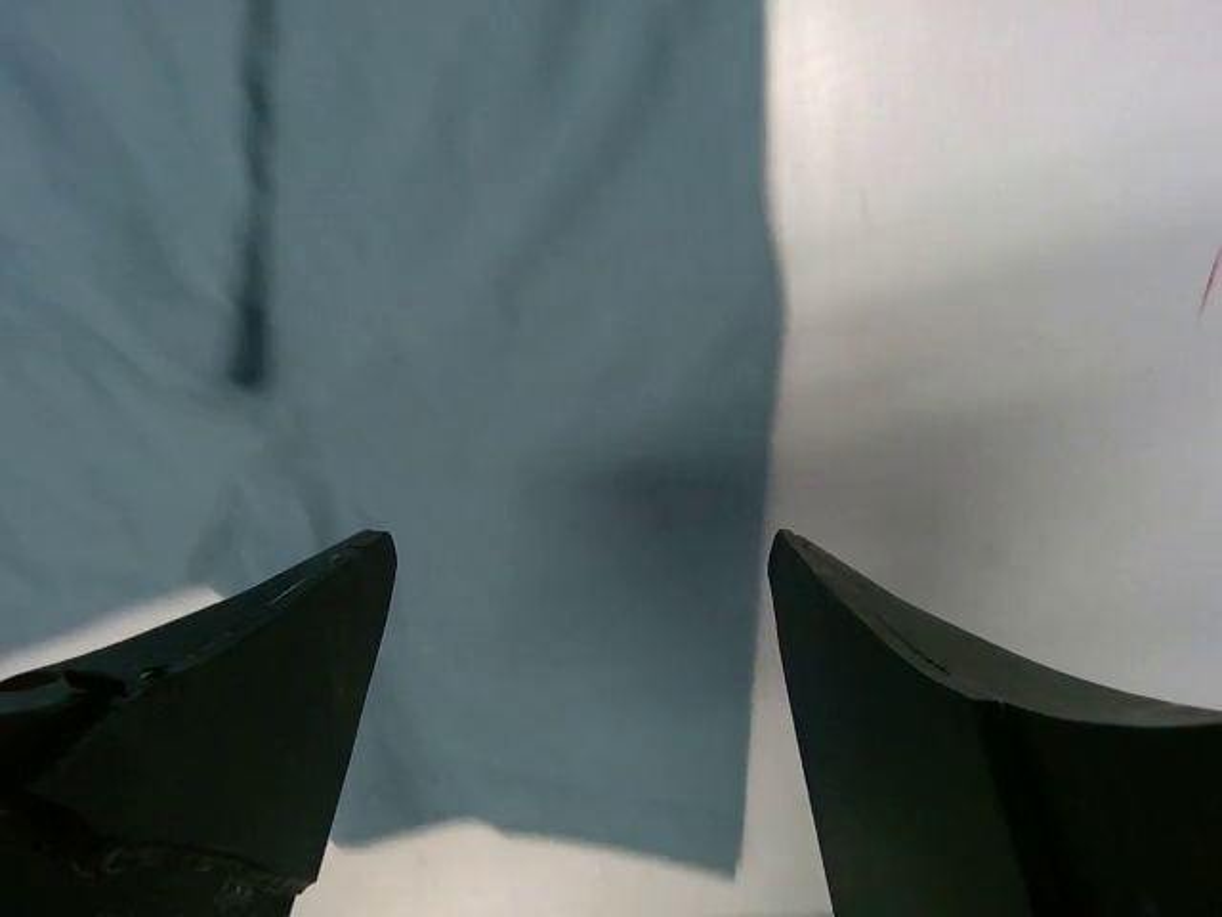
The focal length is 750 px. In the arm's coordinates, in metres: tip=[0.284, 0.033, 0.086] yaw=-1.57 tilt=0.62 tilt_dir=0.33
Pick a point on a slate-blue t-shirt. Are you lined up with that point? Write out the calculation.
Slate-blue t-shirt: at (480, 383)
Where the gripper would land if it went straight down: (649, 449)
Gap right in the image ~ -0.051 m
Gap up in the image ~ 0.018 m
Image right, in the arm's axes = (cos(yaw), sin(yaw)) = (cos(-1.57), sin(-1.57)) = (0.001, -1.000)
Image up, in the arm's axes = (-sin(yaw), cos(yaw)) = (1.000, 0.001)
Move = gap right * image right + gap up * image up = -0.051 * (0.001, -1.000) + 0.018 * (1.000, 0.001) = (0.018, 0.051) m
Target = tip + move = (0.284, 0.033) + (0.018, 0.051) = (0.302, 0.084) m
Distance to move = sqrt(0.018**2 + 0.051**2) = 0.054 m
Lined up (within 0.02 m)? 0.054 >= 0.02, so no
